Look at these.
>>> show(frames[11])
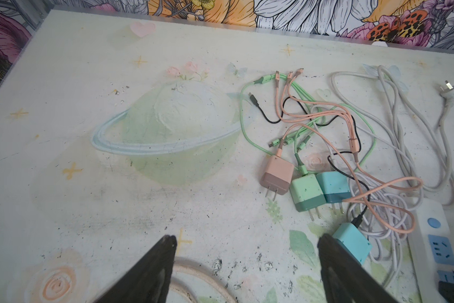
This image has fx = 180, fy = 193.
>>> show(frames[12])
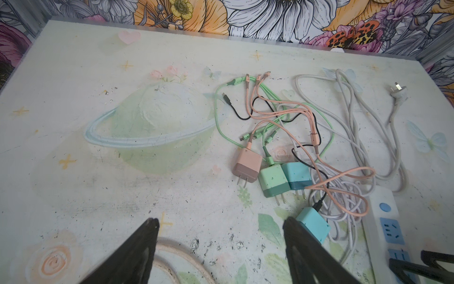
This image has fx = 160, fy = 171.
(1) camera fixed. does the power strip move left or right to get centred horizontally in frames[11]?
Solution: left
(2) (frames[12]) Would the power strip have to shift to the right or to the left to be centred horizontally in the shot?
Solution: left
